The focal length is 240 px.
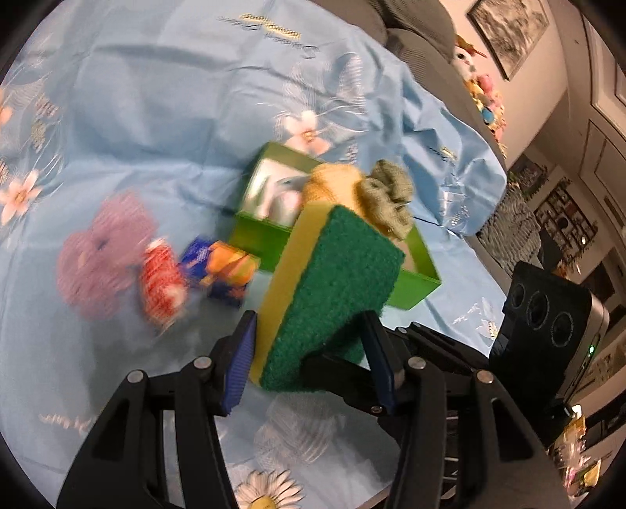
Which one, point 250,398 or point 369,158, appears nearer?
point 250,398

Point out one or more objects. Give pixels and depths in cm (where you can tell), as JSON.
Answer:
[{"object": "red-white packet", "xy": [162, 282], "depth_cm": 15.3}, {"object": "green box", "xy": [411, 286], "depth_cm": 28.7}, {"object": "blue-orange packet", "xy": [223, 270], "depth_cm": 21.0}, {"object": "grey-green bow", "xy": [391, 196], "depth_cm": 25.6}, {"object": "orange knitted toy", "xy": [337, 184], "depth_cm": 24.6}, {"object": "purple soft toy", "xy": [102, 251]}]

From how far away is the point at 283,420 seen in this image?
164 mm

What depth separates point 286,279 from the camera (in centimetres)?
10.1

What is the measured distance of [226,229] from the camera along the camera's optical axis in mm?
280

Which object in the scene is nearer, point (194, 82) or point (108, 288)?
point (108, 288)

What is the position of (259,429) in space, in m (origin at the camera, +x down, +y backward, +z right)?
(0.137, -0.150, -0.043)

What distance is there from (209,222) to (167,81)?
0.706ft

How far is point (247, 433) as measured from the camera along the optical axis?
0.471 ft

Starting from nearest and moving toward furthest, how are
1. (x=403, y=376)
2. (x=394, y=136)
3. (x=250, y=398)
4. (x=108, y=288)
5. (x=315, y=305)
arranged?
(x=403, y=376) < (x=315, y=305) < (x=108, y=288) < (x=250, y=398) < (x=394, y=136)

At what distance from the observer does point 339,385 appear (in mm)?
95

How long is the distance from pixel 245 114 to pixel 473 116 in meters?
0.938

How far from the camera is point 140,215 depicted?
0.542 feet

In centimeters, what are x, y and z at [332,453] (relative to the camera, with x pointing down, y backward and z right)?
(17.4, -15.7, 1.6)

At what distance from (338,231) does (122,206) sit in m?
0.194

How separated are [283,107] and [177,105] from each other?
160 millimetres

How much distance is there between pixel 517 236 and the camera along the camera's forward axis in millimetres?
1013

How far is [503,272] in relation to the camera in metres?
0.964
